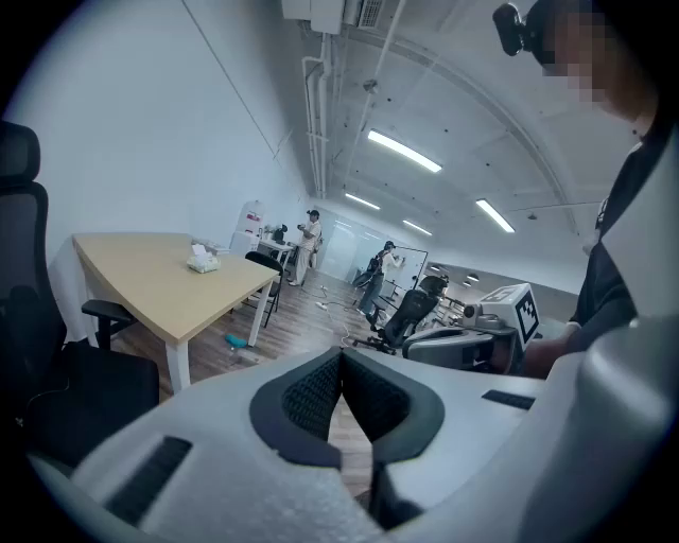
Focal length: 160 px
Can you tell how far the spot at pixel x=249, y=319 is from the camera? About 1.68 m.
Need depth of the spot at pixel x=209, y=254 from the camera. About 0.73 m.
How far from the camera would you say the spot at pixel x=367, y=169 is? About 4.56 m.
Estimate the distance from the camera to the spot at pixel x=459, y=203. About 3.97 m.
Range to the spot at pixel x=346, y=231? About 5.29 m.
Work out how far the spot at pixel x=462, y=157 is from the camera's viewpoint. About 2.33 m.
